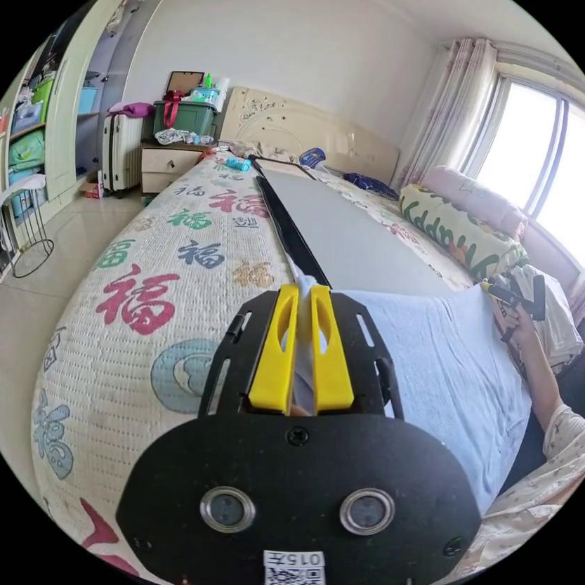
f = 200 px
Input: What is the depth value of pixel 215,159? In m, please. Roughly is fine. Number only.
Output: 1.2
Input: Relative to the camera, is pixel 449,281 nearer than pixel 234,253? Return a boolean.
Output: false
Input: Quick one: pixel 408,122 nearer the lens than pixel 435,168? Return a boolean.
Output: false
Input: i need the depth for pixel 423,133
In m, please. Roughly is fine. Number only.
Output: 1.7
